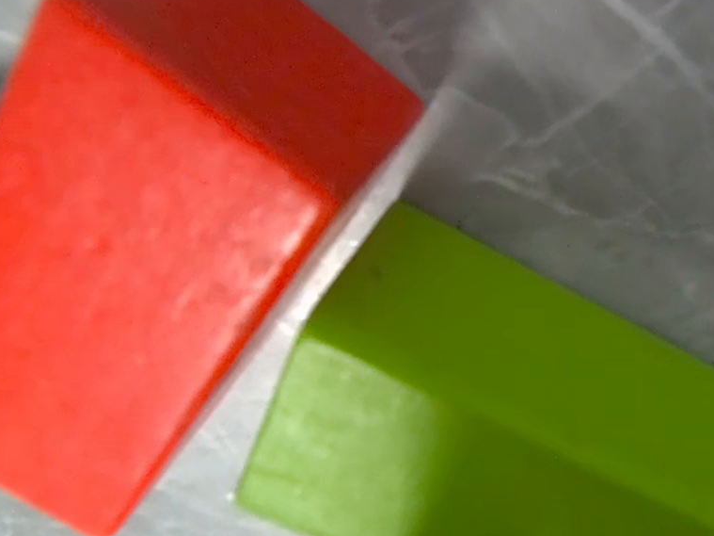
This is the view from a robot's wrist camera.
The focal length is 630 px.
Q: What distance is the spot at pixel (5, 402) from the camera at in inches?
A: 3.5
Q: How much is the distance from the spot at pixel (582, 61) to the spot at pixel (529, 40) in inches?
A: 0.3
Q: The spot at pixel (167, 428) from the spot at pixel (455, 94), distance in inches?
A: 2.0
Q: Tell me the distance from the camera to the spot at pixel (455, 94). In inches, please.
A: 3.3
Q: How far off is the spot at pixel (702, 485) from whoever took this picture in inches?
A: 2.8
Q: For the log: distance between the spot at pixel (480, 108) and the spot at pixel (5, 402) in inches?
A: 2.5
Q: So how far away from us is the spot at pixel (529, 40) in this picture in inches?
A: 3.1
